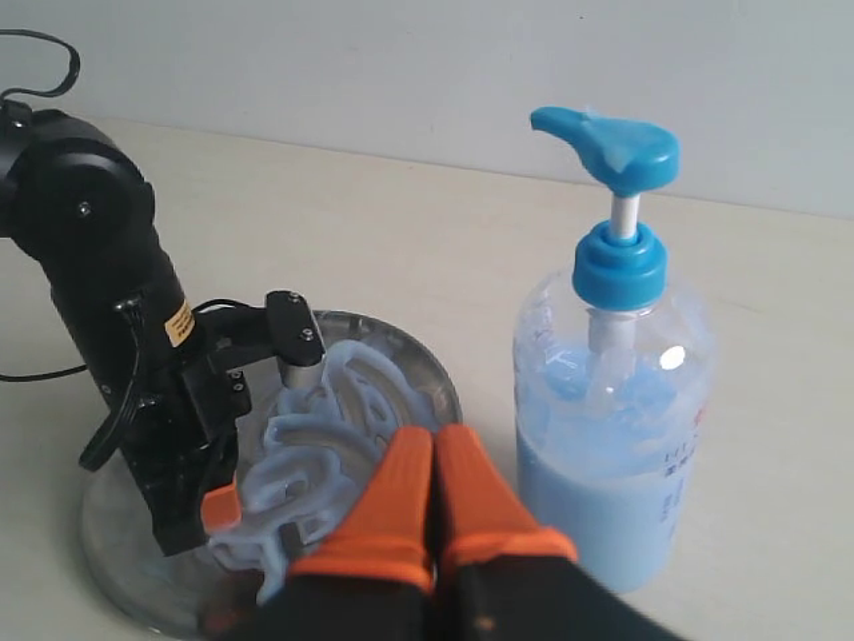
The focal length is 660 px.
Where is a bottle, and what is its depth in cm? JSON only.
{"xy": [611, 339], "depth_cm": 26.3}
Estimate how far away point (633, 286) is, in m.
0.248
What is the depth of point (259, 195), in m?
0.714
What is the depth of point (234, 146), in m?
0.800
